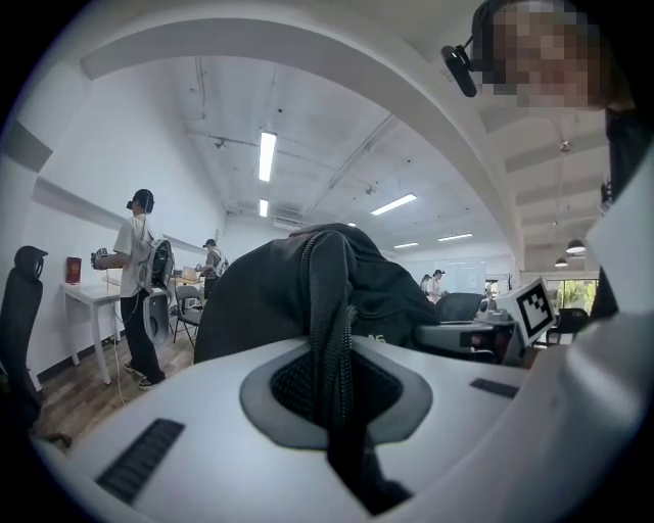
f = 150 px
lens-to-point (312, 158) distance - 2.82 m
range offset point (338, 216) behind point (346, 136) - 3.84 m
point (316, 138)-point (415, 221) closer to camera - Point (316, 138)
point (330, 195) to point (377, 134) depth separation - 2.52 m
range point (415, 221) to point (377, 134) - 4.62 m
